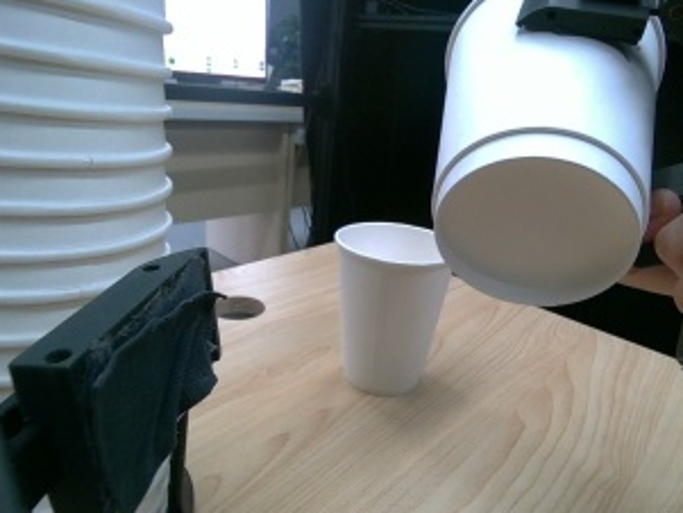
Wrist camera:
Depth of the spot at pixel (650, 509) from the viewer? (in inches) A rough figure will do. 10 inches
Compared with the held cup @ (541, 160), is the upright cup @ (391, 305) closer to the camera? No
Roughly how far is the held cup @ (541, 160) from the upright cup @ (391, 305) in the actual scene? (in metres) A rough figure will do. 0.21 metres
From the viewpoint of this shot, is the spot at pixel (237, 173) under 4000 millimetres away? Yes
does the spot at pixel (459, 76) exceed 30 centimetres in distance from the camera No
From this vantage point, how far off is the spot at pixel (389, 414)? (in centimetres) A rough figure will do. 34 centimetres
